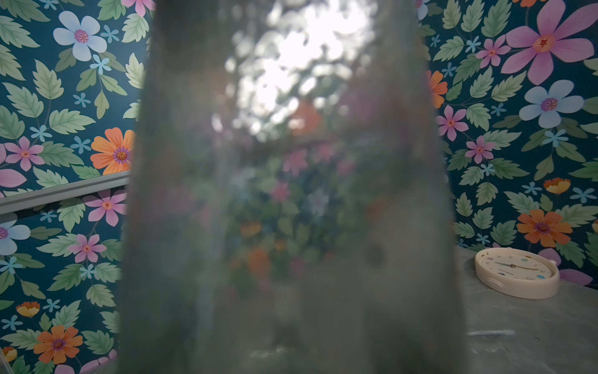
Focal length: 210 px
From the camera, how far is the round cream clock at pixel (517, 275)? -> 0.425 metres
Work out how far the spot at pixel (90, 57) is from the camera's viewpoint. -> 0.459 metres
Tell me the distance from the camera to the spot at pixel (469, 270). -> 0.510 metres
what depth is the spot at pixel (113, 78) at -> 0.477 metres
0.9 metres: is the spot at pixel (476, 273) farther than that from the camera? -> no
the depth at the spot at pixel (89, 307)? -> 0.498 metres
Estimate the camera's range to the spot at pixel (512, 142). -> 0.492 metres
